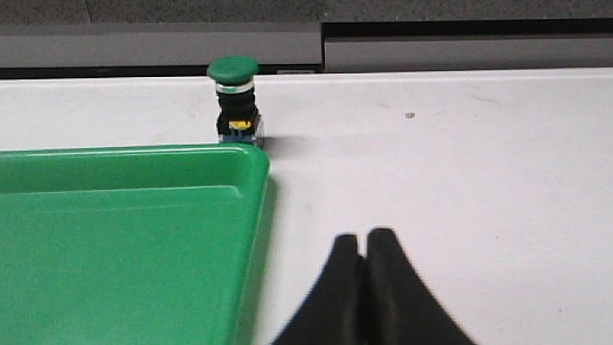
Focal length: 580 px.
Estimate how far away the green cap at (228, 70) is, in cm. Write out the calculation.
Real size ≈ 3.6 cm
Opposite edges: (208, 70), (257, 70)
Size in pixels = 257 - 208 = 49 px
Distance from the camera = focal length * real size / size in pixels = 580 * 3.6 / 49 = 42.6 cm
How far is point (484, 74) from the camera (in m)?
0.593
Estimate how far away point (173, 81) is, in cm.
59.0
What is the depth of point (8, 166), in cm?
42.0
